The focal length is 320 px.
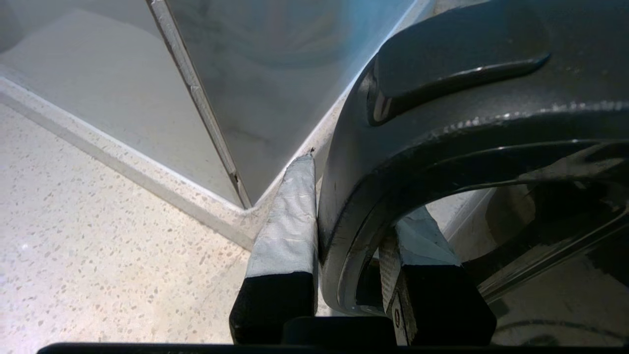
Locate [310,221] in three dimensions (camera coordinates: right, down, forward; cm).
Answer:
(-0.2, 1.1, 9.7)

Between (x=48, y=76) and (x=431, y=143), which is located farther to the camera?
(x=48, y=76)

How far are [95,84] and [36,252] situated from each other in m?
0.17

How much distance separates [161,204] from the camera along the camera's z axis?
0.980 feet

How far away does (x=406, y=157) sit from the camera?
65mm

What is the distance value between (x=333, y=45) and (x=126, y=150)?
20.3 centimetres

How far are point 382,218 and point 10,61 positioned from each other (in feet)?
1.26

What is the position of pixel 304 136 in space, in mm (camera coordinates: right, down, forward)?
(-10, -41, 278)

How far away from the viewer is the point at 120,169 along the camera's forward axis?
1.009 feet

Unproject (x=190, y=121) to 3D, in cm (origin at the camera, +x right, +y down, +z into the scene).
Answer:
(-6.8, -3.3, 17.1)

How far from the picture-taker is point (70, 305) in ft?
0.82

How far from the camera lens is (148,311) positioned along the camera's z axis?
0.24m

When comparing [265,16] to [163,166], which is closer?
[265,16]

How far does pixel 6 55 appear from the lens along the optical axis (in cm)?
28.5

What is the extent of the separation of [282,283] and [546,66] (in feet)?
0.23

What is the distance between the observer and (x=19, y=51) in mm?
255

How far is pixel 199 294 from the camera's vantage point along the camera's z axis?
25.1cm

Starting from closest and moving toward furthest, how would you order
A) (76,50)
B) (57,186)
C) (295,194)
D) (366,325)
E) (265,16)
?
(366,325), (295,194), (265,16), (76,50), (57,186)

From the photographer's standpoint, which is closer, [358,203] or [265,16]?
[358,203]

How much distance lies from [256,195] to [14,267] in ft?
0.73

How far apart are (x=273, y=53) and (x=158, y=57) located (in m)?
0.07

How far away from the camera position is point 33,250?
277 mm

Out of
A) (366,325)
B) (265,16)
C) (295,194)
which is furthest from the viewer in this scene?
(265,16)
